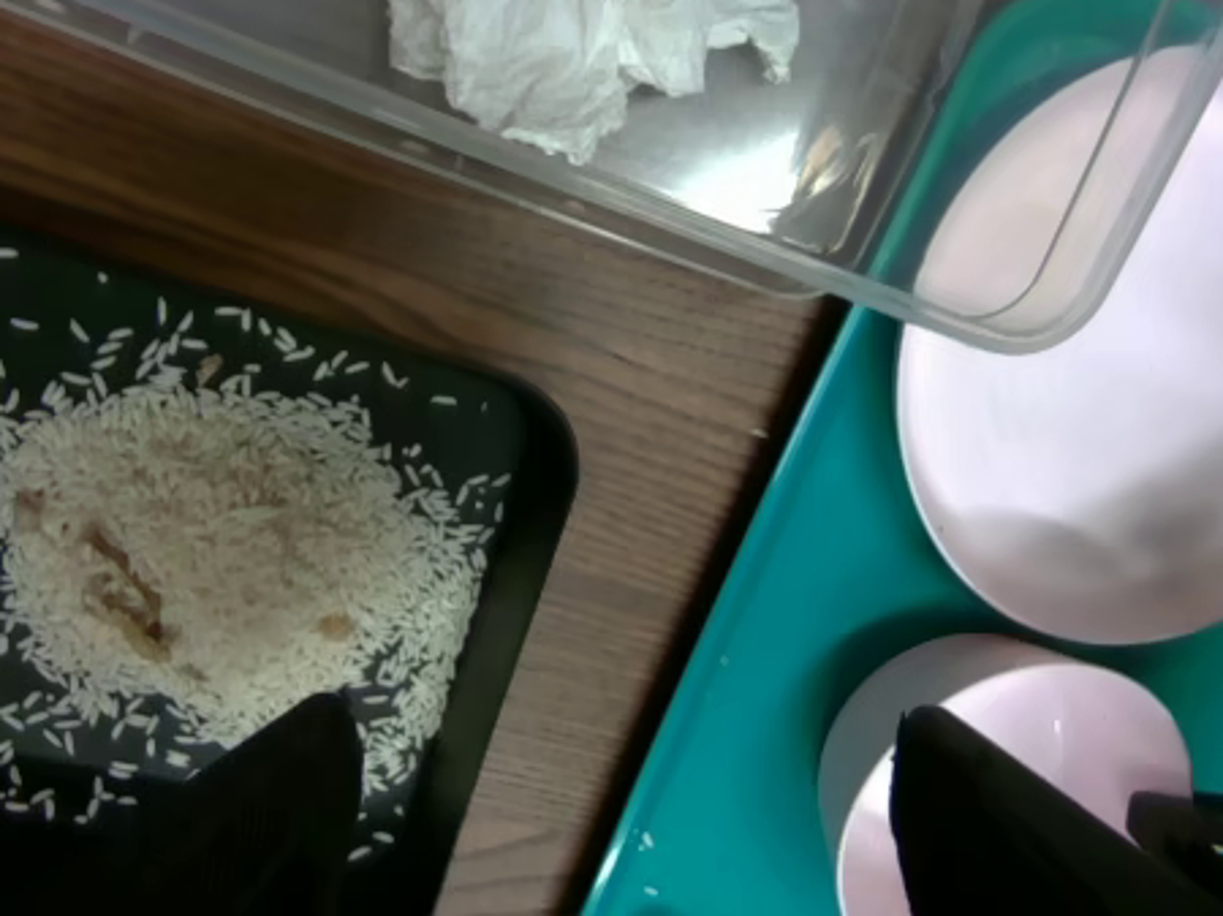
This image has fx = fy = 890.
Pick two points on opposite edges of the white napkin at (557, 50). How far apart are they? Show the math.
True size ≈ 10.3 cm
Edges: (390, 50), (792, 50)
Size in pixels = 792 - 390 = 402 px
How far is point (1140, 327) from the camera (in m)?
0.287
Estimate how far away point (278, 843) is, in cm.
7.5
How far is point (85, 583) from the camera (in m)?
0.244
